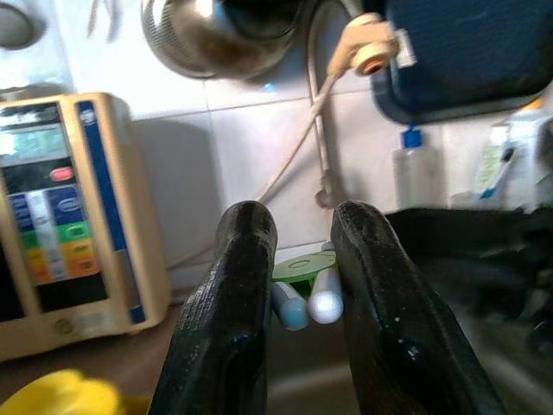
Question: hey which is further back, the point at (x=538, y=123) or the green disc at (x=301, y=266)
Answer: The point at (x=538, y=123) is more distant.

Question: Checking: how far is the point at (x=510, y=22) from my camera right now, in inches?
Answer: Maybe 19.8 inches.

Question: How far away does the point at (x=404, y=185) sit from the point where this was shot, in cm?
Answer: It's 54.7 centimeters away.

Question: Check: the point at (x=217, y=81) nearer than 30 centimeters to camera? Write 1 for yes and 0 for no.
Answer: 0

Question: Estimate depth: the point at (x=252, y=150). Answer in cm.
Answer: Approximately 56.1 centimeters.

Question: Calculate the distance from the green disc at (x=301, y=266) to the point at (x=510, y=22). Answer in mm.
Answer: approx 603 millimeters

